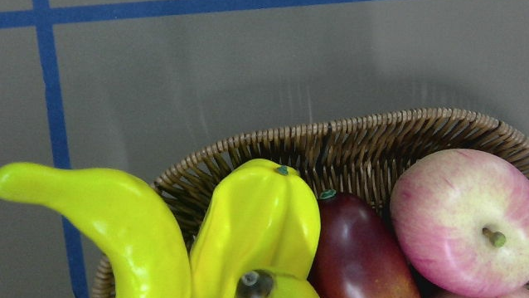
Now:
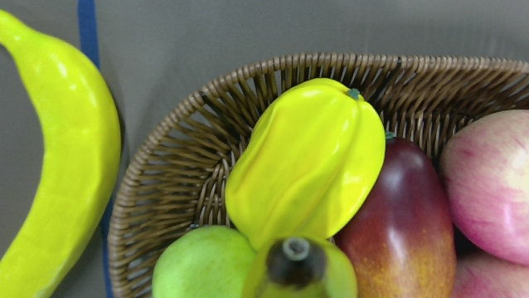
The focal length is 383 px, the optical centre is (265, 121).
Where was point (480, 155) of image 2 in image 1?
[416, 196]
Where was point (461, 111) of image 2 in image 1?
[405, 155]
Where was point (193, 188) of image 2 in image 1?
hidden
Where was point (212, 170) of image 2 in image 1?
hidden
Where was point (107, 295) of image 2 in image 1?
out of view
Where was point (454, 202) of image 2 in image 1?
[402, 243]
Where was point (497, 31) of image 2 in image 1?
[429, 79]
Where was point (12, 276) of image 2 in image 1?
out of view
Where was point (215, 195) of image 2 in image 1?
hidden
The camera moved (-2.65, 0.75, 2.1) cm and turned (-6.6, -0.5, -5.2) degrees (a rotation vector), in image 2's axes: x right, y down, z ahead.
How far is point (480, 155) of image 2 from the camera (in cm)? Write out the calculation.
Same point in image 1: (416, 196)
Lens distortion: small
Without the rotation = (416, 196) rotated by (6.6, 0.5, 5.2) degrees = (412, 164)
Parallax in x = 412 - 480 = -68 px
Pixels from centre = 412 - 265 = 147 px
Depth = (focal length * move right - pixels from centre * move ahead) / parallax = (383 * (-2.65) - 147 * 2.1) / (-68) = (-1014.95 - 308.7) / (-68) = -1323.65 / (-68) = 19.5 cm
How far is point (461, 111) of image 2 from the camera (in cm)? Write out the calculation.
Same point in image 1: (405, 155)
Lens distortion: small
Without the rotation = (405, 155) rotated by (6.6, 0.5, 5.2) degrees = (406, 124)
Parallax in x = 406 - 461 = -55 px
Pixels from centre = 406 - 265 = 141 px
Depth = (focal length * move right - pixels from centre * move ahead) / parallax = (383 * (-2.65) - 141 * 2.1) / (-55) = (-1014.95 - 296.1) / (-55) = -1311.05 / (-55) = 23.8 cm
